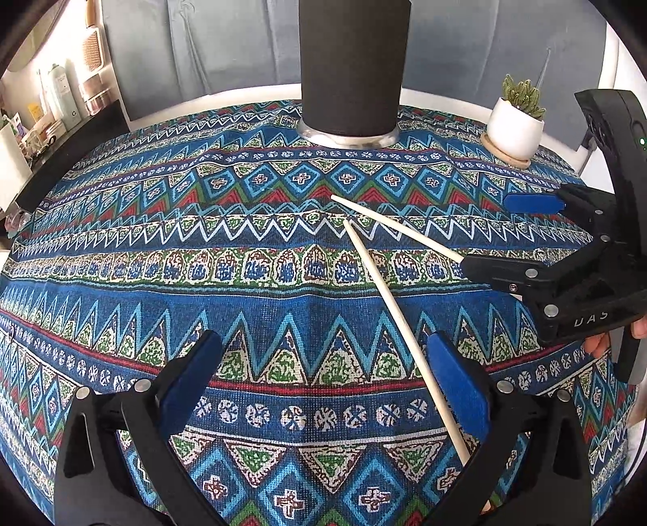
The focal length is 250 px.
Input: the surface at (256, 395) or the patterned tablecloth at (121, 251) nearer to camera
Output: surface at (256, 395)
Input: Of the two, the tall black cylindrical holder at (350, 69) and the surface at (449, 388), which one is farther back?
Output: tall black cylindrical holder at (350, 69)
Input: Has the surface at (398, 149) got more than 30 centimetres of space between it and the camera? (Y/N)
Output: N
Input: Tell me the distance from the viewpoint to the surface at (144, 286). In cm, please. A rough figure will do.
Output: 13
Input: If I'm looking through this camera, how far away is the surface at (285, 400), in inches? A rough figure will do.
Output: 4
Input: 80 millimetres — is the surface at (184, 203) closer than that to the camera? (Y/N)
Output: N
